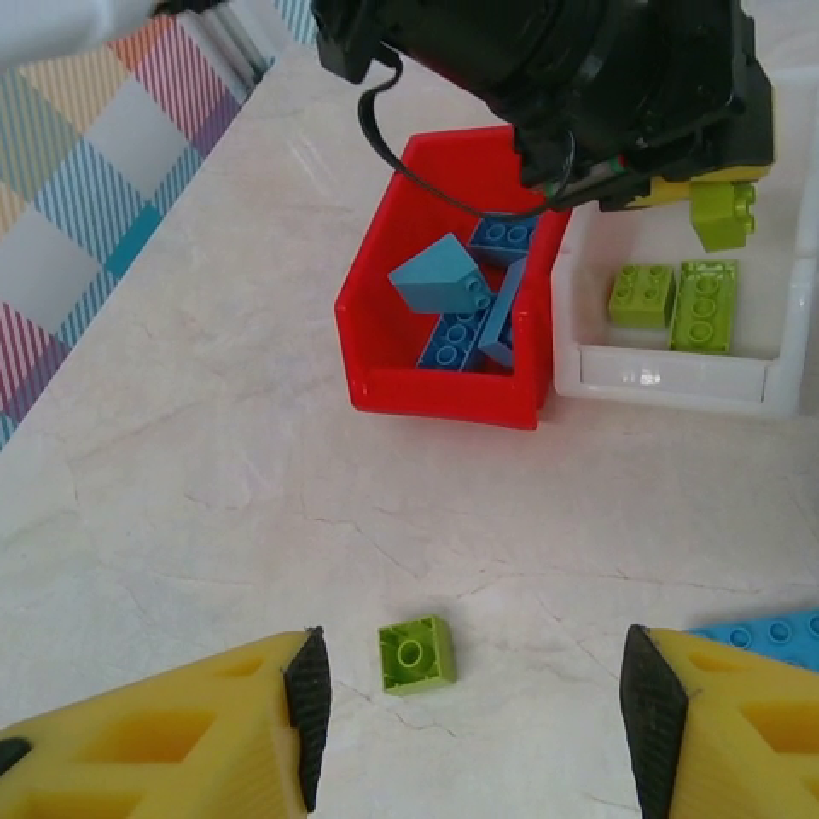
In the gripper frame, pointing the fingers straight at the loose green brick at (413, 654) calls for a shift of 2.7 cm to the left and 18.6 cm down.
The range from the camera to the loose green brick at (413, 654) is 33.7 cm.
